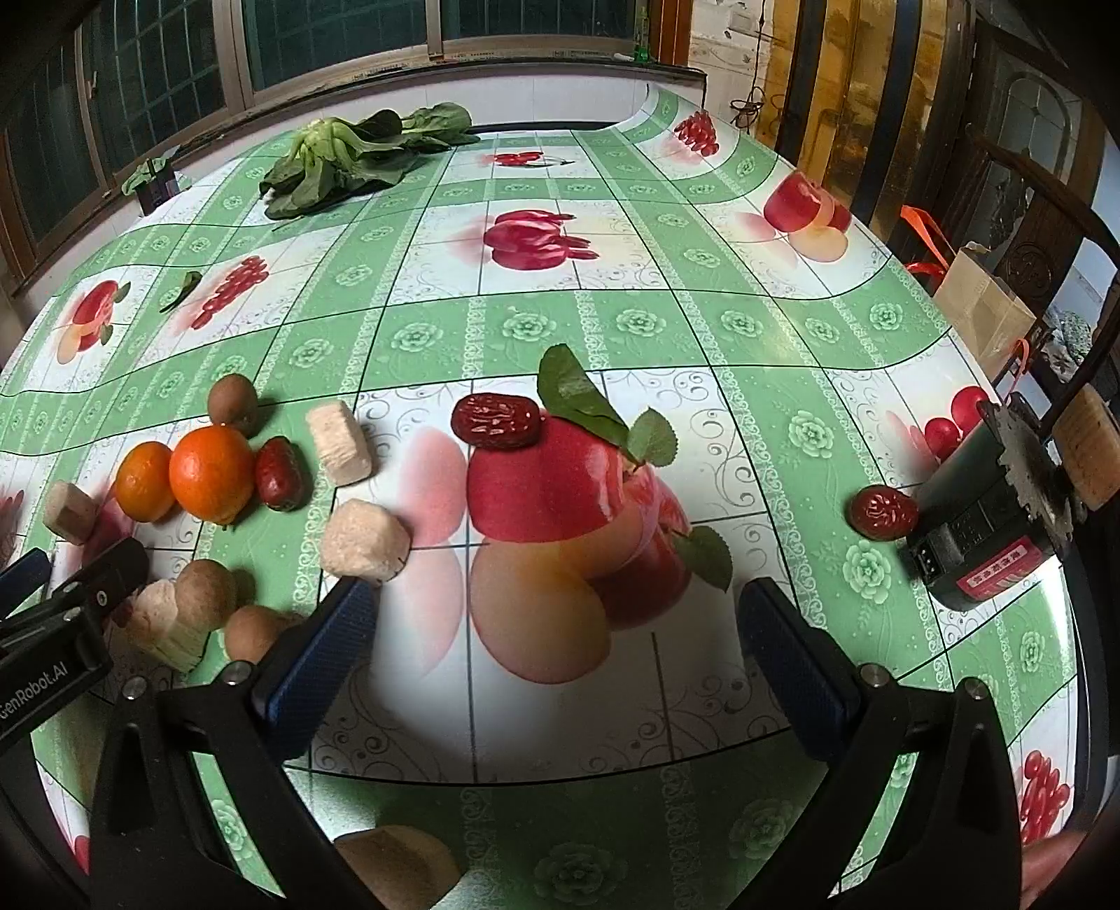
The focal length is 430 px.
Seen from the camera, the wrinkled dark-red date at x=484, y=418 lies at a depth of 0.129 m.
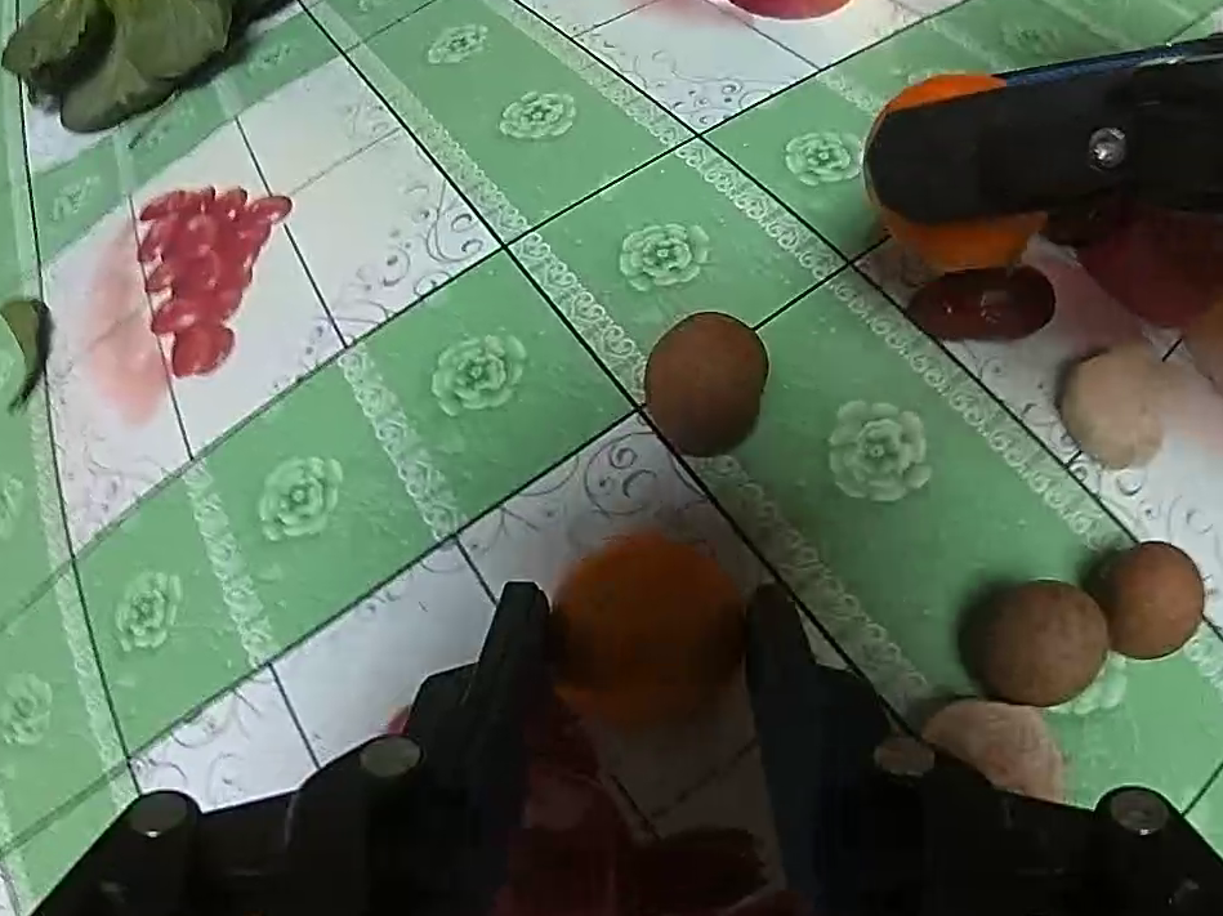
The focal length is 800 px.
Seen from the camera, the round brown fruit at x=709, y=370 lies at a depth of 0.139 m.
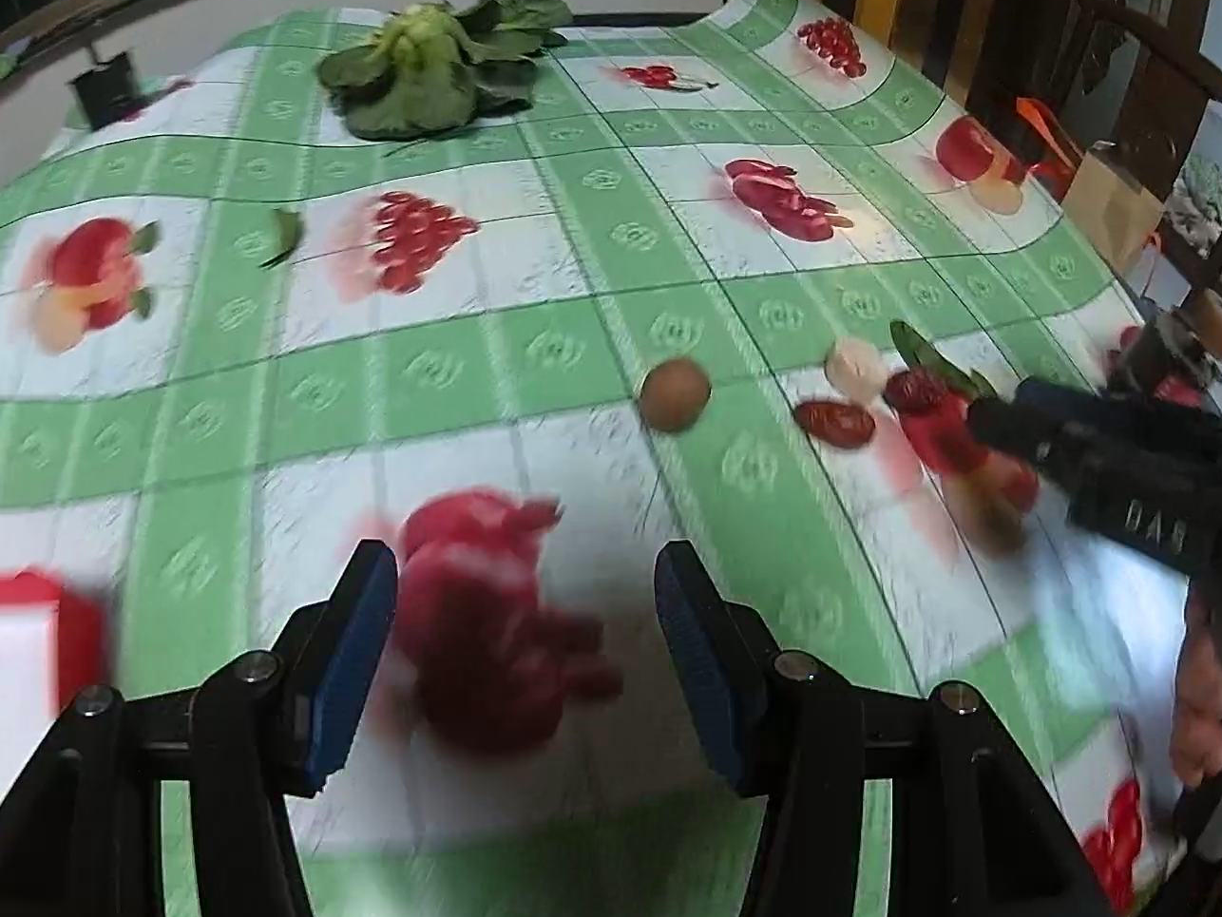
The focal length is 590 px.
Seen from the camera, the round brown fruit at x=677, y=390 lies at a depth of 0.186 m.
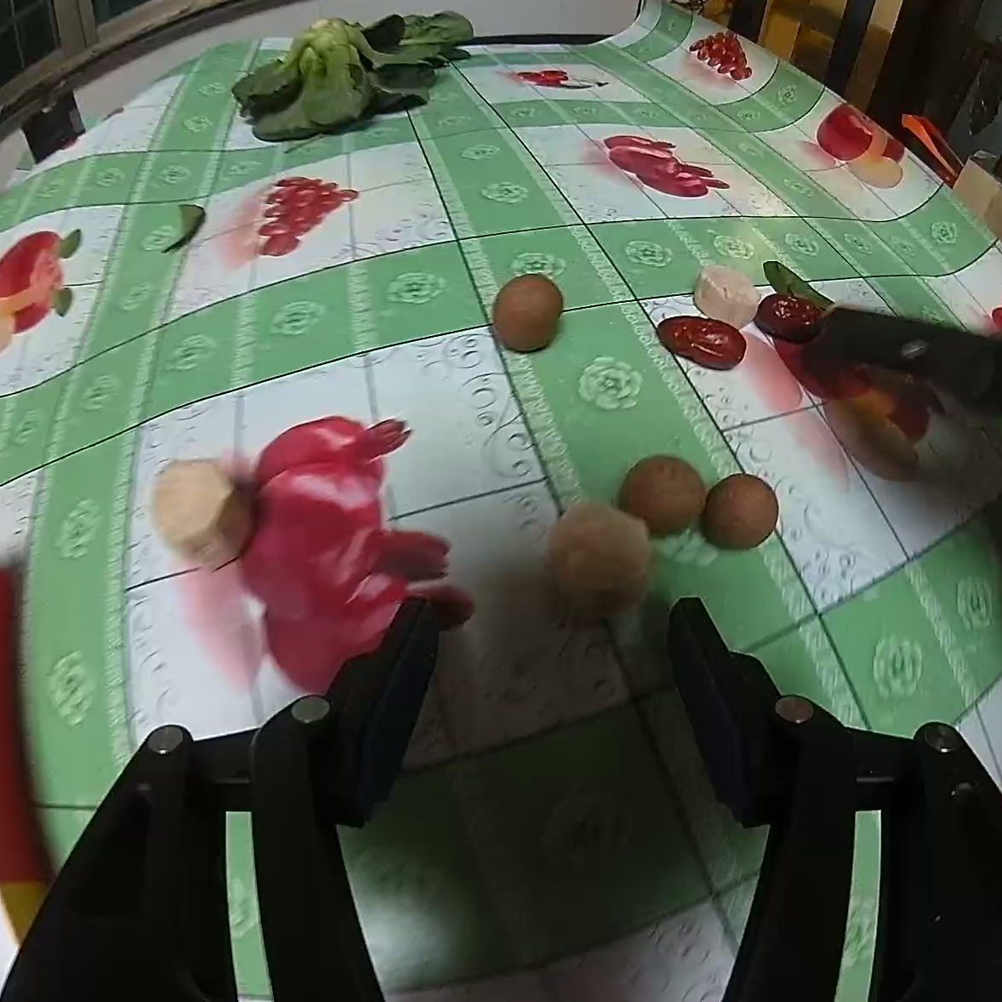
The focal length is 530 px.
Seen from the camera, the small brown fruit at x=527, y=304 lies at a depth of 0.159 m.
